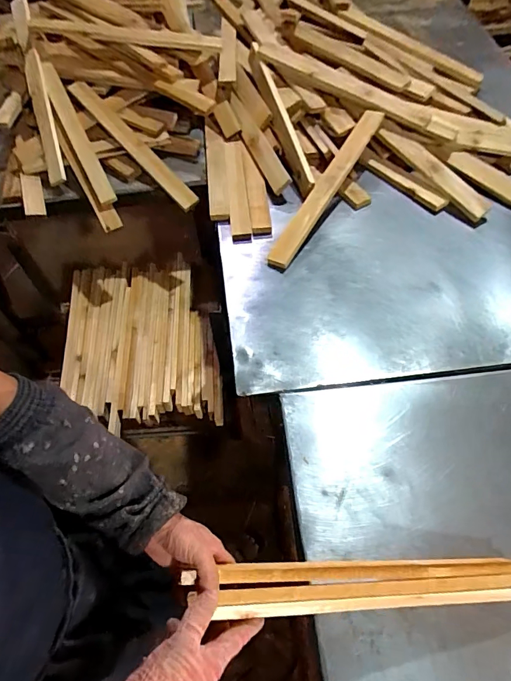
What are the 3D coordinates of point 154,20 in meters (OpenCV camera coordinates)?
(-0.283, -0.866, 1.308)

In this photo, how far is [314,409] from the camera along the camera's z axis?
0.771m

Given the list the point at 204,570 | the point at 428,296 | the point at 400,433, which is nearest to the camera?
the point at 204,570

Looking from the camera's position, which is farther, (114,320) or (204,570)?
(114,320)

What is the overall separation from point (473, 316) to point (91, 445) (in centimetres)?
79.2

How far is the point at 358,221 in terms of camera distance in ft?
3.486

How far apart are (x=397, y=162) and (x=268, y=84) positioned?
1.307 feet

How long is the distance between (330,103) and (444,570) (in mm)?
1121

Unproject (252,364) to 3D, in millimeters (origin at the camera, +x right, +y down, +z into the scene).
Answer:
(-7, 56, 826)

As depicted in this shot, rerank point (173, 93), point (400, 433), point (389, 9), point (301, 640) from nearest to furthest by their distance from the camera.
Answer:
point (400, 433), point (301, 640), point (173, 93), point (389, 9)

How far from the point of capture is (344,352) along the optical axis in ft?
2.745

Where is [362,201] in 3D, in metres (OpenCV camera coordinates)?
(0.264, -0.326, 1.096)

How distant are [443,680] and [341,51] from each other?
1588 millimetres

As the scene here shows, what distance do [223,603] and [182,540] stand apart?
9.2 cm

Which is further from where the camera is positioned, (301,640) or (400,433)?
(301,640)

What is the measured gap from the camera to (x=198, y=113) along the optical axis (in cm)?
121.9

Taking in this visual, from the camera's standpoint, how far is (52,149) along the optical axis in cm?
116.6

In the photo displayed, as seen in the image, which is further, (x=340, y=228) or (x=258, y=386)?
(x=340, y=228)

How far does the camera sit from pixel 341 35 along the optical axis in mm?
1370

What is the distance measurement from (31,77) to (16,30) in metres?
0.123

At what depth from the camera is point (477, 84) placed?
1300mm

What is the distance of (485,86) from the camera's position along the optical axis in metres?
1.553

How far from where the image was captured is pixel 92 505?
17.19 inches
